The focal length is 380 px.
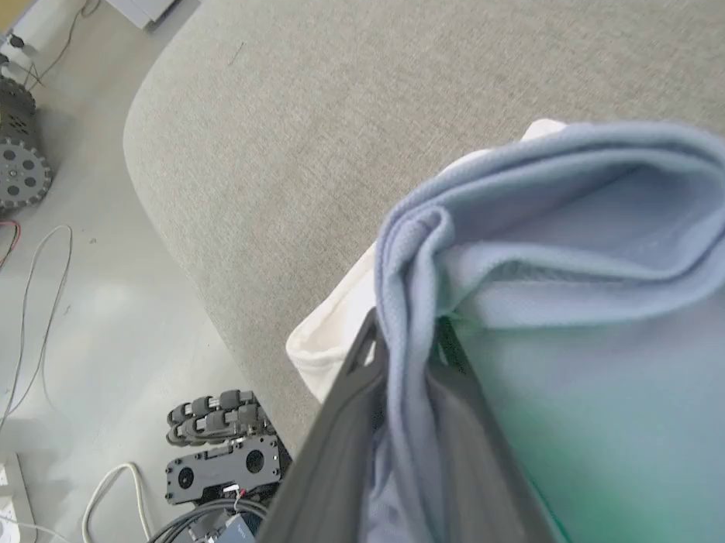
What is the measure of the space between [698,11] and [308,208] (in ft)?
0.664

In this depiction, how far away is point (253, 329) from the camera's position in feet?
0.727

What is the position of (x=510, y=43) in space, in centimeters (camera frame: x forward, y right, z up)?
(17.9, 7.3, 11.3)

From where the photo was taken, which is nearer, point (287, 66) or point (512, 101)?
point (512, 101)

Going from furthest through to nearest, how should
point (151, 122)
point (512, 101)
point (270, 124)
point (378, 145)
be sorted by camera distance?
point (151, 122)
point (270, 124)
point (378, 145)
point (512, 101)

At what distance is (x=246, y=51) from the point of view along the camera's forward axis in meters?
0.290

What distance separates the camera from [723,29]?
0.134 meters

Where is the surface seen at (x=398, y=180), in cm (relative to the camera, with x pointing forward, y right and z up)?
(18.8, 1.8, 4.5)

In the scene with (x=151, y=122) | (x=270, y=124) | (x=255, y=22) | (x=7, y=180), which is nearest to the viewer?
(x=270, y=124)

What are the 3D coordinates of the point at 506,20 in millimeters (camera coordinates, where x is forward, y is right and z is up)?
(185, 73, 128)

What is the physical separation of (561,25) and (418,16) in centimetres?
8.1

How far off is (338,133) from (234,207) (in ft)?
0.272

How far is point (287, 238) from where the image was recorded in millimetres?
220

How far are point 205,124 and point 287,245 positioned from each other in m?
0.139

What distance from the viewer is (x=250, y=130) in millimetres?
258

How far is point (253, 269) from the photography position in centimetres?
22.9

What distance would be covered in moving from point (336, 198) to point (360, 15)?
125mm

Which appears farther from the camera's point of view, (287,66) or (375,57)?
(287,66)

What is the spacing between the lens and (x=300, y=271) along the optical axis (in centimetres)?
21.0

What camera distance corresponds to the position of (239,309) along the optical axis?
23.1 cm

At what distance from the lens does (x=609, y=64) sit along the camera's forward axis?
0.152m

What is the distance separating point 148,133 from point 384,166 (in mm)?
255

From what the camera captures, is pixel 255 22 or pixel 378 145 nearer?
pixel 378 145
